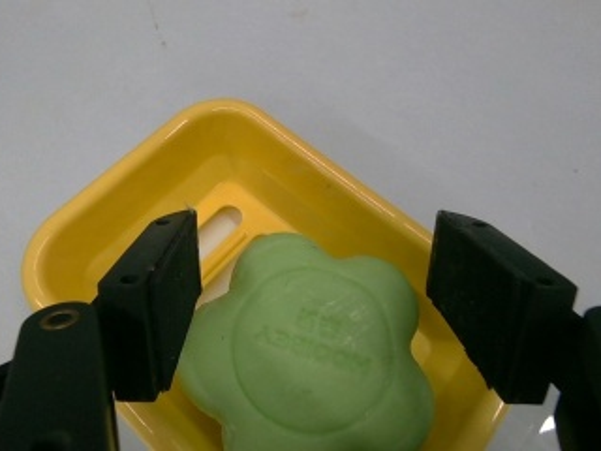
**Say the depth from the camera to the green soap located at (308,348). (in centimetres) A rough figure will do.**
Roughly 10 centimeters.

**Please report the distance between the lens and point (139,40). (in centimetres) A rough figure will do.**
20 centimeters from the camera.

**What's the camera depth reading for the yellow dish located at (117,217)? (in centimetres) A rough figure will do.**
The camera is 13 centimeters from the yellow dish located at (117,217).

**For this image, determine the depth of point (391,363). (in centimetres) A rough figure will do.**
The depth is 10 centimeters.

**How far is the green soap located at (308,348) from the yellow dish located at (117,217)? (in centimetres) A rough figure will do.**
8 centimeters

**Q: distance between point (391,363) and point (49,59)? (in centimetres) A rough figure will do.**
Straight line: 21 centimeters.

